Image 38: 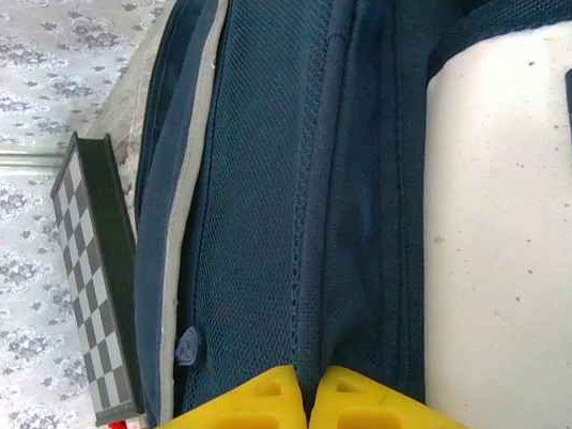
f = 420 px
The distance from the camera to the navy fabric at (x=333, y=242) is nine centimetres.
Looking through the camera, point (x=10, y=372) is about sixty-one centimetres away.
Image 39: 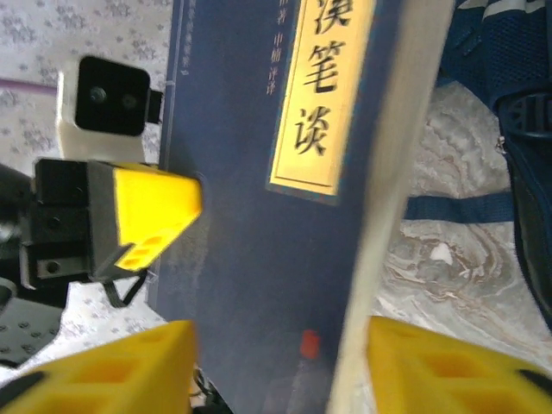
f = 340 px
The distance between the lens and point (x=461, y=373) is seven centimetres.
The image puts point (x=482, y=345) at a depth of twenty-seven centimetres.
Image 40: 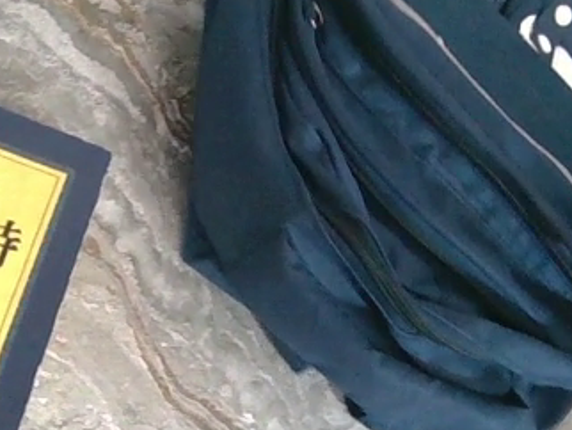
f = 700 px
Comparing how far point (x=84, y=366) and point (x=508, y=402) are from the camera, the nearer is point (x=84, y=366).
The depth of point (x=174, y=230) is thirty centimetres.
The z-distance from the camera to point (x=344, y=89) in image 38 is nine centimetres.
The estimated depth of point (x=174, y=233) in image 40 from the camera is thirty centimetres.
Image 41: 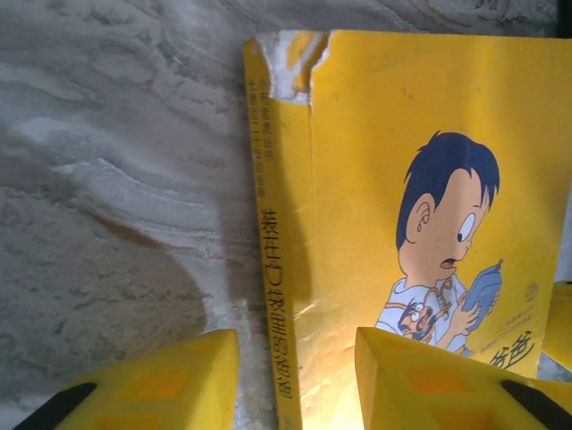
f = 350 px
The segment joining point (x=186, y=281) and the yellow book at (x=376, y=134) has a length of six centimetres.
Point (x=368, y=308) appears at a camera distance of eleven centimetres.
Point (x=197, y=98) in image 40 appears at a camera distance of thirty centimetres.
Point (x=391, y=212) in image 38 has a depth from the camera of ten centimetres.
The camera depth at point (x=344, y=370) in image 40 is thirty centimetres.
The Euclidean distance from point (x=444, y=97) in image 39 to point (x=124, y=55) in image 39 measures sixty centimetres.
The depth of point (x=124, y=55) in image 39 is sixty-six centimetres.
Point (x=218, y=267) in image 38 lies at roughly twelve centimetres from the camera.
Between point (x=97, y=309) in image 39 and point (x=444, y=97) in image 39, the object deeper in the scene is point (x=97, y=309) in image 39.
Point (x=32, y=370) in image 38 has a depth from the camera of sixty-two centimetres.
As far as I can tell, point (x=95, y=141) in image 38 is fifty-six centimetres from the camera.
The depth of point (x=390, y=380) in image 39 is seven centimetres.
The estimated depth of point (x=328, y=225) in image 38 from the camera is nine centimetres.
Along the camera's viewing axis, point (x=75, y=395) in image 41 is six centimetres out.
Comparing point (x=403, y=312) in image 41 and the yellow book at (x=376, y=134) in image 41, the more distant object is point (x=403, y=312) in image 41.
